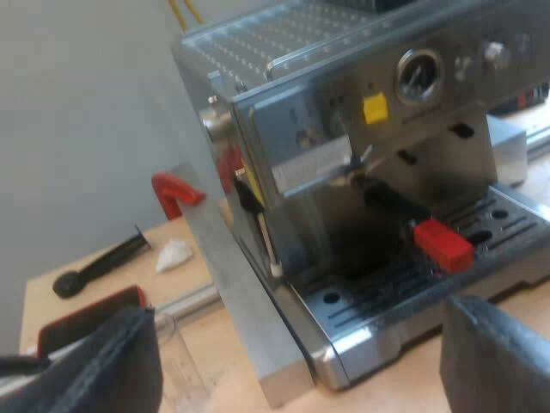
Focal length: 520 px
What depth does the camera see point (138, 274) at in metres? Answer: 0.799 metres
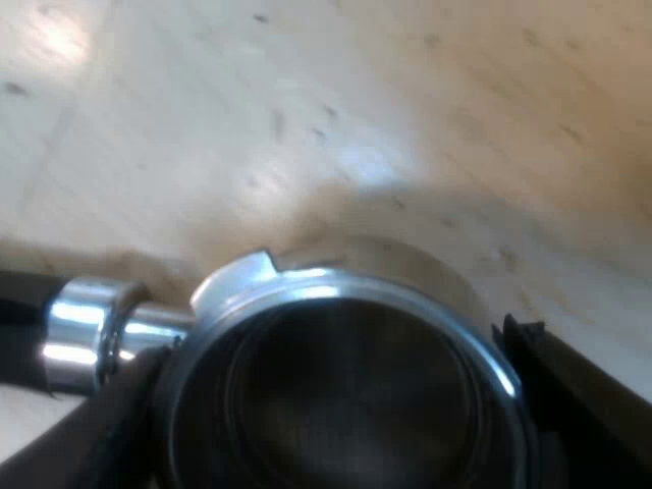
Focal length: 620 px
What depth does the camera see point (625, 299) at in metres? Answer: 0.125 metres
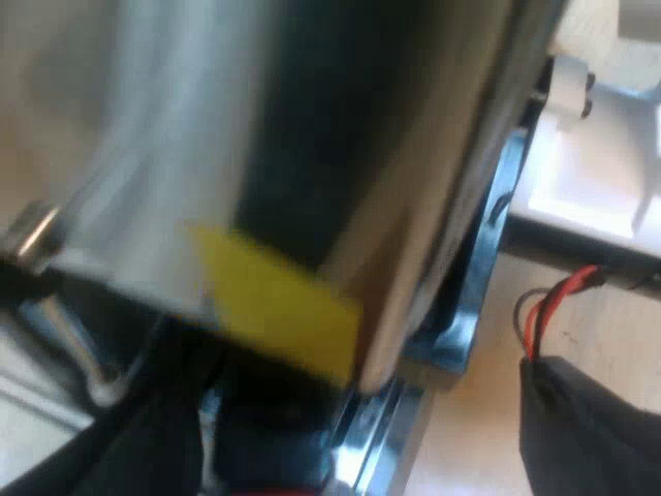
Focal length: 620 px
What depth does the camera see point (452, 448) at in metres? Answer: 0.330 metres
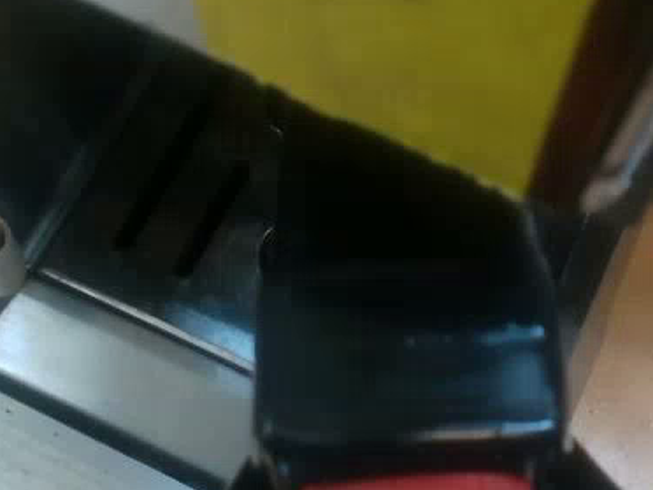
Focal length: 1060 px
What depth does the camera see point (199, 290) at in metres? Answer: 0.250 metres
